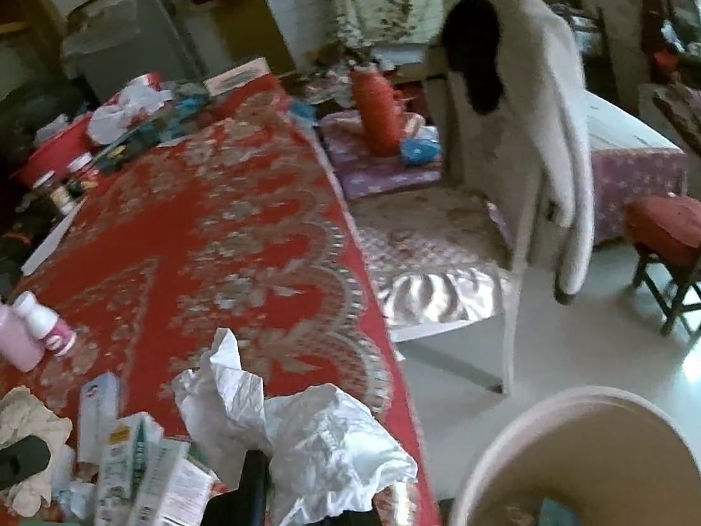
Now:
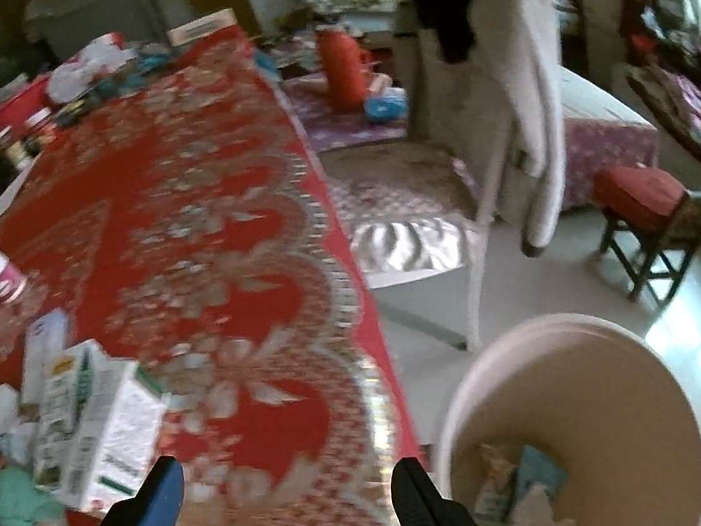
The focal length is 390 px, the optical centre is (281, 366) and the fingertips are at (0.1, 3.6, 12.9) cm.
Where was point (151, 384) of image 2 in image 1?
[200, 461]
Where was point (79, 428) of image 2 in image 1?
[137, 498]
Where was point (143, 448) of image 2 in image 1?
[193, 515]
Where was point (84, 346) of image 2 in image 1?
[139, 418]
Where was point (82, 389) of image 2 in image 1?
[138, 459]
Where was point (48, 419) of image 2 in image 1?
[107, 484]
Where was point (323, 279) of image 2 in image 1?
[358, 362]
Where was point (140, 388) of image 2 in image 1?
[191, 464]
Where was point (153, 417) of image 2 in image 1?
[202, 487]
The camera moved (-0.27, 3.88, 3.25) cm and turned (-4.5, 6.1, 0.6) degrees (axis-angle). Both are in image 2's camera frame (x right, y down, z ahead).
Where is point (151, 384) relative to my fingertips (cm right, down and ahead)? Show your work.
Match in image 1: (200, 461)
Lens distortion: small
Corrected for the turn = (200, 461) rotated by (4.5, -6.1, -0.6) degrees = (158, 432)
Shift in y = 432 - 384 = 48 px
Pixels from centre = 432 - 366 = 66 px
Depth = (focal length * move down - pixels from centre * move ahead) / shift = (390 * 3.88 - 66 * 3.25) / 48 = (1513.2 - 214.5) / 48 = 1298.7 / 48 = 27.1 cm
Right of the camera: about -9.4 cm
Down from the camera: about 1.3 cm
From the fingertips = (right, down, depth) - fingertips = (-9.4, 1.3, 27.1) - (0.1, 3.6, 12.9) = (-9.5, -2.3, 14.2) cm
Between the fingers? no
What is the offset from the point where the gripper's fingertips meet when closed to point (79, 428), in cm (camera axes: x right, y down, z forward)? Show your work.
Match in image 1: (137, 498)
Lens distortion: too large to triangulate
Depth: about 22.5 cm
Right of the camera: about -13.0 cm
Down from the camera: about 4.0 cm
From the fingertips = (right, down, depth) - fingertips = (-13.0, 4.0, 22.5) - (0.1, 3.6, 12.9) = (-13.1, 0.4, 9.6) cm
Between the fingers? no
